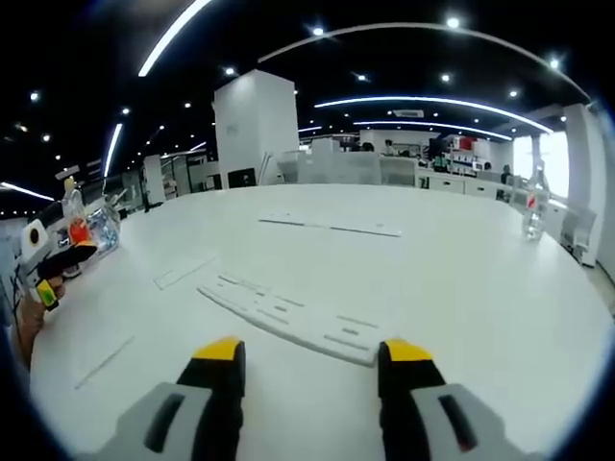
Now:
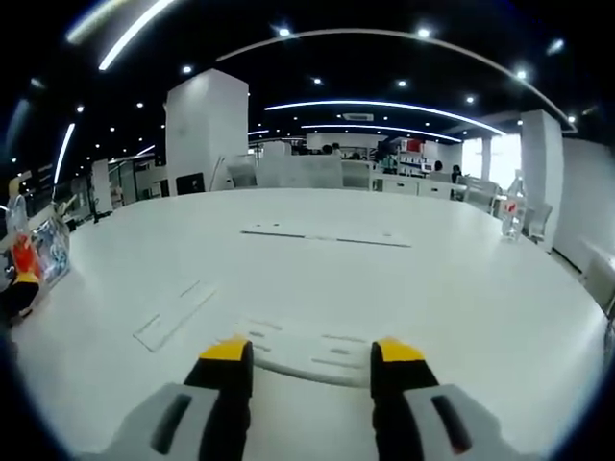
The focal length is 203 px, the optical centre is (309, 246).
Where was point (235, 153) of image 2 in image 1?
[285, 149]
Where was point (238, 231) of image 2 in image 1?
[256, 220]
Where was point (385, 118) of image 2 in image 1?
[435, 114]
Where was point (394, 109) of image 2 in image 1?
[441, 105]
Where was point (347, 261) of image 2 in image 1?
[324, 245]
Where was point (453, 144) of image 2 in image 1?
[503, 142]
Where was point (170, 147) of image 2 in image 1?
[221, 143]
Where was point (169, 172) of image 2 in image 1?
[221, 167]
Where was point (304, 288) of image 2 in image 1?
[274, 261]
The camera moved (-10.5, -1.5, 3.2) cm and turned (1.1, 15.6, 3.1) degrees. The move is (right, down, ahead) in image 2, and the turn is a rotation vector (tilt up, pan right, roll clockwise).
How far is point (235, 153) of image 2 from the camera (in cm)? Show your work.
Match in image 1: (285, 149)
Lens distortion: too large to triangulate
Depth by eye ≈ 272.2 cm
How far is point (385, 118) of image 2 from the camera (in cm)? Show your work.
Match in image 1: (435, 114)
Lens distortion: too large to triangulate
Depth by eye ≈ 469.7 cm
